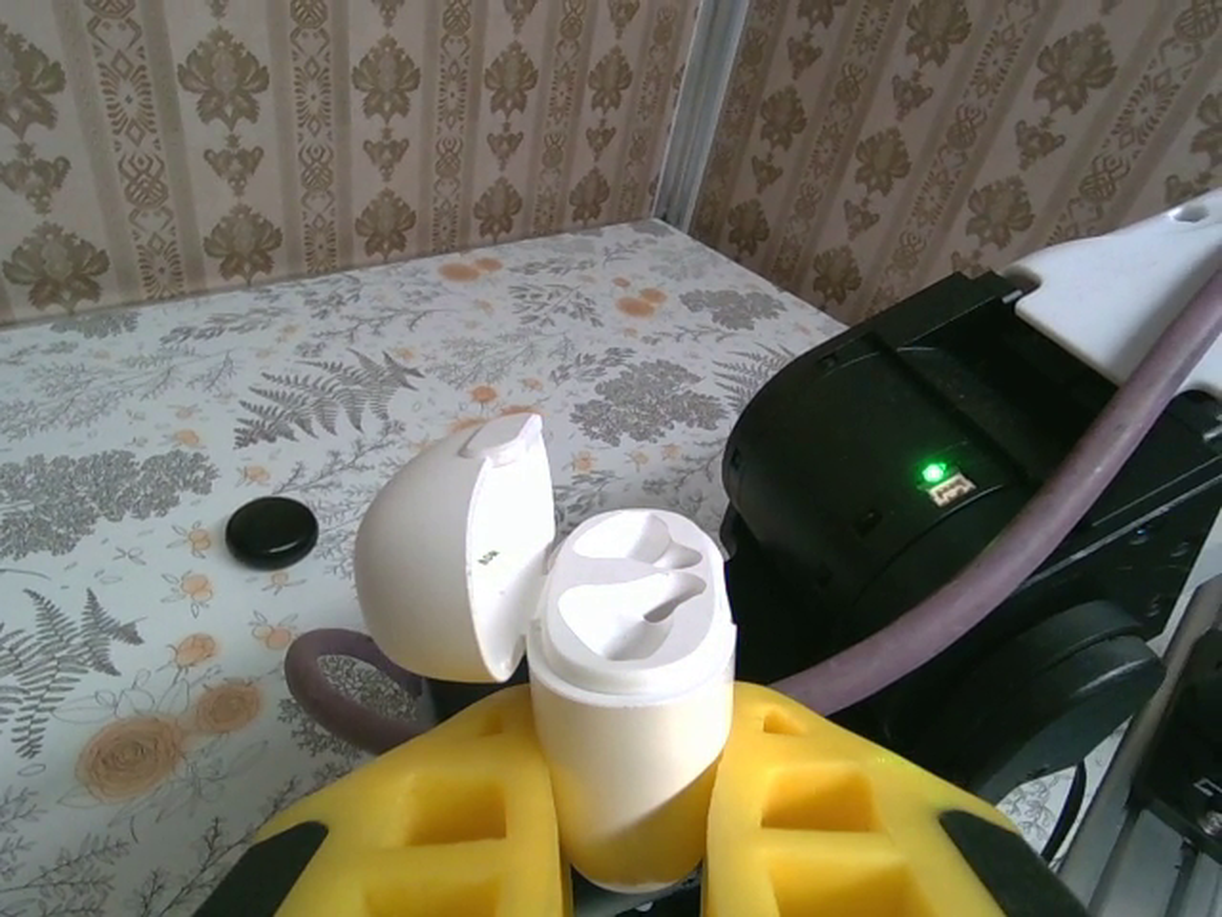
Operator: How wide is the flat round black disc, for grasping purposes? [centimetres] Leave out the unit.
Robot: 4.8
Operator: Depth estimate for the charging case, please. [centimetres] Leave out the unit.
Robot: 6.6
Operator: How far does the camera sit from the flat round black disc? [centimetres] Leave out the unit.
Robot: 42.2
